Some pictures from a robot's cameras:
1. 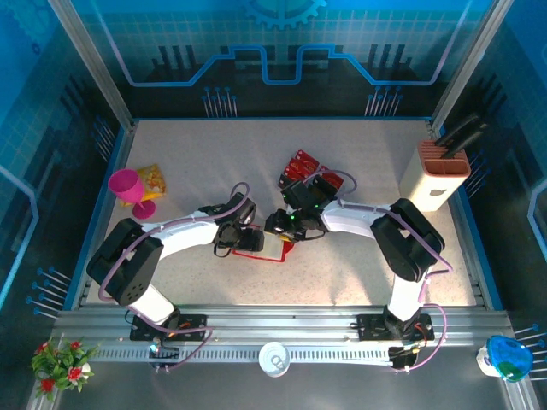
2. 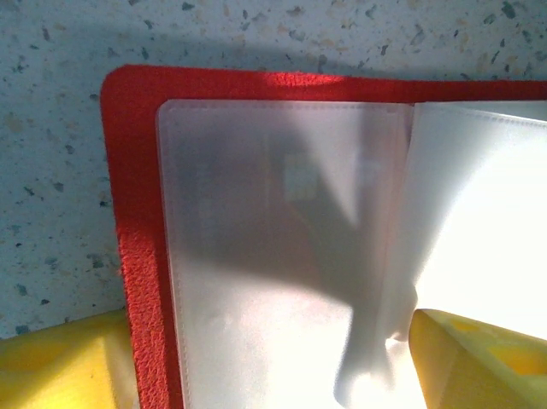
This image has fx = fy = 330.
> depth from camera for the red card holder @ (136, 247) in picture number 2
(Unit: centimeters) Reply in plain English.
The picture puts the red card holder @ (136, 247) in picture number 2 at a depth of 6.6cm.
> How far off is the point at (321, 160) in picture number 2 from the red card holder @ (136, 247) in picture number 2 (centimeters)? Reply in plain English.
The distance separating the red card holder @ (136, 247) in picture number 2 and the point at (321, 160) in picture number 2 is roughly 4.4cm.
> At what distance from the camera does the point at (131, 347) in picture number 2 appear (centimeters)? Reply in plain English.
The point at (131, 347) in picture number 2 has a depth from the camera of 8.2cm.
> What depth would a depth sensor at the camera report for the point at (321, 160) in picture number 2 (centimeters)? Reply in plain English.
Seen from the camera, the point at (321, 160) in picture number 2 lies at a depth of 7.7cm.
